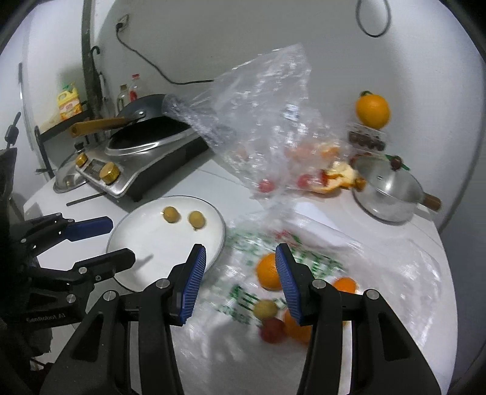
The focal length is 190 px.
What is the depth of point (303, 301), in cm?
6.9
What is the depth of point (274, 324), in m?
0.15
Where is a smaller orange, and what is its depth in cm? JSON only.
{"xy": [267, 275], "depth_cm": 18.4}
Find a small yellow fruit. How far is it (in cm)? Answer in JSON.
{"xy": [196, 218], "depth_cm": 26.4}
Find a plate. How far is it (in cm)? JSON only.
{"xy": [161, 244], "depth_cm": 25.3}
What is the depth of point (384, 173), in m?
0.27
